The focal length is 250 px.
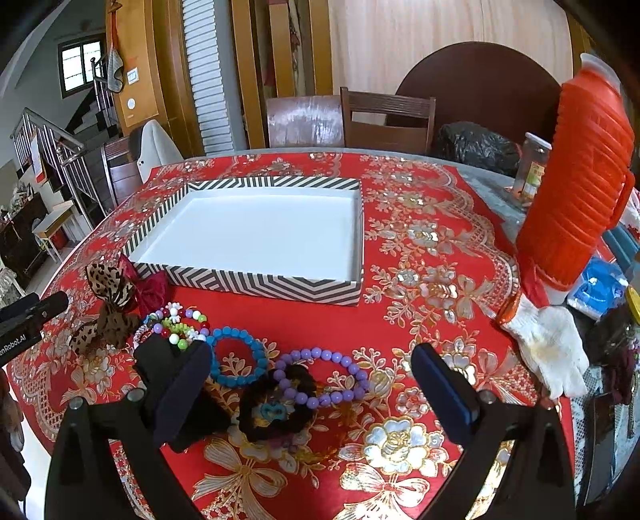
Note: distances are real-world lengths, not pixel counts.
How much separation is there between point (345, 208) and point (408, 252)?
127mm

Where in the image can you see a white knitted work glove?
(552,352)

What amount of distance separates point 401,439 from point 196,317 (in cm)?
22.3

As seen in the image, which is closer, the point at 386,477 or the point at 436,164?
the point at 386,477

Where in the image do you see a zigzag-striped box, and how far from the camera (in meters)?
(256,280), 0.234 meters

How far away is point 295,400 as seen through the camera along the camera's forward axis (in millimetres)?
164

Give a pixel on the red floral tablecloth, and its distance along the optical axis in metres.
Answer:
[420, 256], 0.289 metres

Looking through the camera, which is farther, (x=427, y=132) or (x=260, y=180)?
(x=427, y=132)

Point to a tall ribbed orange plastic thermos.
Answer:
(576,176)

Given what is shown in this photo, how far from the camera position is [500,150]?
0.572m

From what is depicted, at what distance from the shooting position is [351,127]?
2.747ft

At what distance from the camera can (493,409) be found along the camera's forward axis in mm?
52

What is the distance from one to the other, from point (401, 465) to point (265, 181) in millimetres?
428

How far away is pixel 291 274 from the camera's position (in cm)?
27.7

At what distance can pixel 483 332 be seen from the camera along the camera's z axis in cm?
20.5

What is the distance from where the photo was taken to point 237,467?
138 millimetres

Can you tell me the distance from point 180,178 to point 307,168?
1.134 feet

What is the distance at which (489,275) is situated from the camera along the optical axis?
0.847 ft

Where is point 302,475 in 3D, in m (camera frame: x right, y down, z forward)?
(-0.005, 0.147, 0.134)

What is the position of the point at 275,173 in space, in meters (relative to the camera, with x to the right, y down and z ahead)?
(-0.072, -0.217, 0.497)

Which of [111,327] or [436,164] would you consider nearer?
[111,327]
